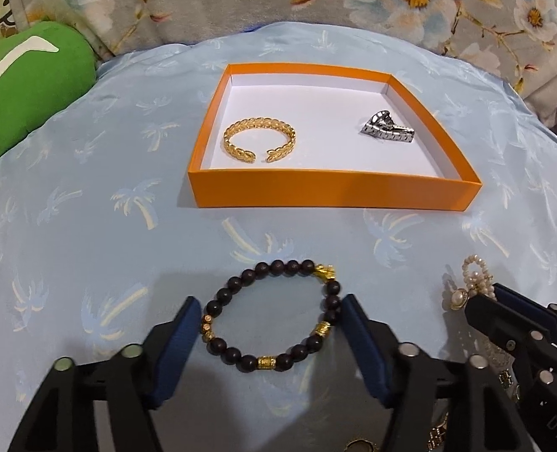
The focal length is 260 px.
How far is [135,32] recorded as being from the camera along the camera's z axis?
1.086ft

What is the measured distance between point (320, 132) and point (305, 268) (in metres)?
0.143

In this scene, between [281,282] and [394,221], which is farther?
[394,221]

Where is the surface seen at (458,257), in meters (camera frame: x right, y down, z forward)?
(0.124, 0.021, 0.146)

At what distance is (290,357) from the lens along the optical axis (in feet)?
0.345

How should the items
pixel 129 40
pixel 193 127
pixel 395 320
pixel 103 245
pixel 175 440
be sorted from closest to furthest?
pixel 175 440
pixel 395 320
pixel 103 245
pixel 193 127
pixel 129 40

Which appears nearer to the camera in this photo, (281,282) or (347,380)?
(347,380)

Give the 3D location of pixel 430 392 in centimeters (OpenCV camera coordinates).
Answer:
(4.3, 4.6, 5.1)

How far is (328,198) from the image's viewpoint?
16.0 centimetres

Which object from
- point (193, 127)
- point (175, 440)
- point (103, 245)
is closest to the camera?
point (175, 440)

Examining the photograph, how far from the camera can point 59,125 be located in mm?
250

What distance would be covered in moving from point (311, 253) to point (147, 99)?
28.8cm

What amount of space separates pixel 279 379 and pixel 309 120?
221 mm

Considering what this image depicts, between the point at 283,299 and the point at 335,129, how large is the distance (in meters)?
0.171

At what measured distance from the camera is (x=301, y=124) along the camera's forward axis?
231 mm

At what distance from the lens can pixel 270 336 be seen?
11.6cm

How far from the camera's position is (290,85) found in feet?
0.936

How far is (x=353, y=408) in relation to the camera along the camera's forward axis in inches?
3.66

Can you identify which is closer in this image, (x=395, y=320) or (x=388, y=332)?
(x=388, y=332)

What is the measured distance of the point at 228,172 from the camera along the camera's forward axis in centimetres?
14.2

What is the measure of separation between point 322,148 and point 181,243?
0.138m

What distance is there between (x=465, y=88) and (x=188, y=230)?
47.3cm

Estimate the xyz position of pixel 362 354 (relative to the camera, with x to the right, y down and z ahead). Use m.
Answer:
(0.032, 0.048, 0.085)
